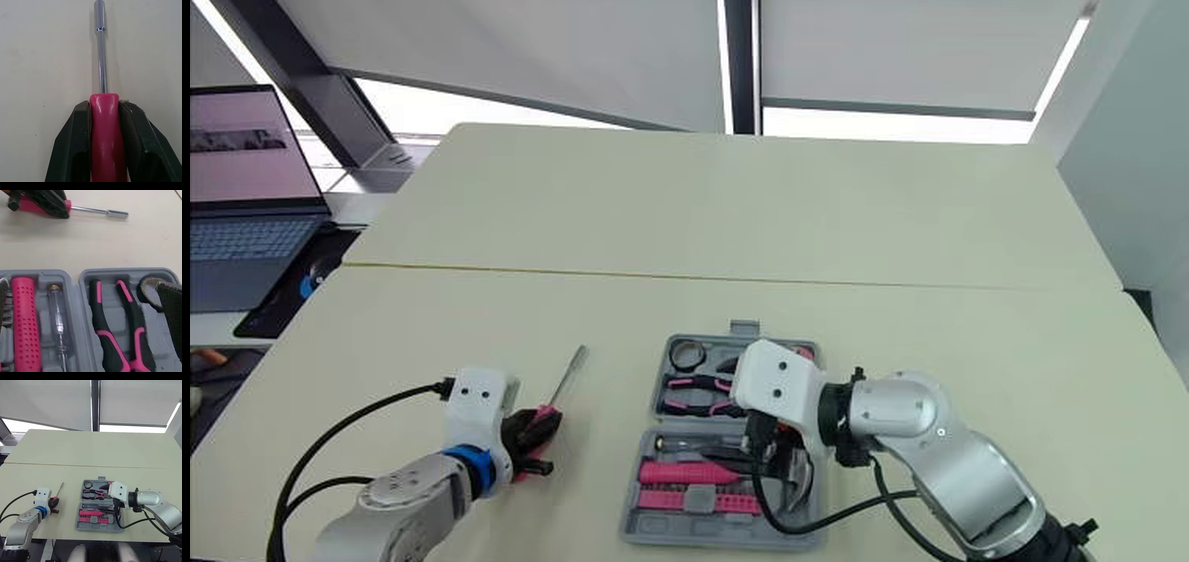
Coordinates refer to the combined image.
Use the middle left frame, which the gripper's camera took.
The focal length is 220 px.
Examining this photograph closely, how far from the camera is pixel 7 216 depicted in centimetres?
27.5

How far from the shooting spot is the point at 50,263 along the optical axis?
0.820ft

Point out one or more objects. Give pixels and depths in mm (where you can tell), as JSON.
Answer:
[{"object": "pink dotted handle", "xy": [24, 326], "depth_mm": 189}, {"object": "slim clear-handled screwdriver", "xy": [58, 326]}, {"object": "grey plastic tool case", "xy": [39, 273], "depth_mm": 222}]

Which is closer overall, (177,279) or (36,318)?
(36,318)

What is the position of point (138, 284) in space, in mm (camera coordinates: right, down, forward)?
(53, 4, 253)

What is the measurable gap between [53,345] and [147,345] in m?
0.087

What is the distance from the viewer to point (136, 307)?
0.230 metres

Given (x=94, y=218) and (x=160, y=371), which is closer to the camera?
(x=160, y=371)

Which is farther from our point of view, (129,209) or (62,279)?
(129,209)

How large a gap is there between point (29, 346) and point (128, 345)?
0.300 feet

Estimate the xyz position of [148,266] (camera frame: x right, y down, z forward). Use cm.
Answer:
(7.2, -1.8, 28.6)

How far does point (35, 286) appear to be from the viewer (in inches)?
8.80

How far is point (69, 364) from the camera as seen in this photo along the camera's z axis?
0.608 feet

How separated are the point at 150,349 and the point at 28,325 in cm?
11.5

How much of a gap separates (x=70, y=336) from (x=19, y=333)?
0.149 ft

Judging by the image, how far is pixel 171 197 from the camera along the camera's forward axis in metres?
0.396

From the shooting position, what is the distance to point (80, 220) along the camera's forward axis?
302mm

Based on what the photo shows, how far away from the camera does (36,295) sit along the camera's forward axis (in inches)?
8.64
